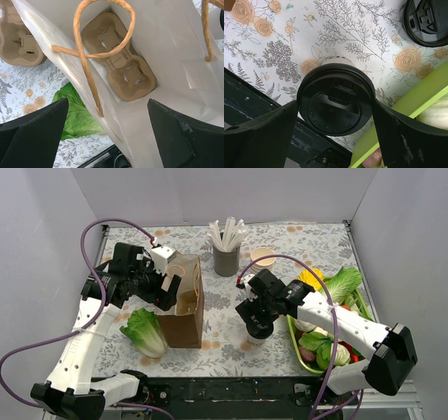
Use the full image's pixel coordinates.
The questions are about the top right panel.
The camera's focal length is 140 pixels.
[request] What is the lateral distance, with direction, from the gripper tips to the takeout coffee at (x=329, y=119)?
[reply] Left by 0.7 centimeters.
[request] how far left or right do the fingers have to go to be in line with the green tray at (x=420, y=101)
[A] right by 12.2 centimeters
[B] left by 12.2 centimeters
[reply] A
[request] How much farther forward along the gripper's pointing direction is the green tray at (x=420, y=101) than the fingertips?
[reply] 2.7 centimeters.
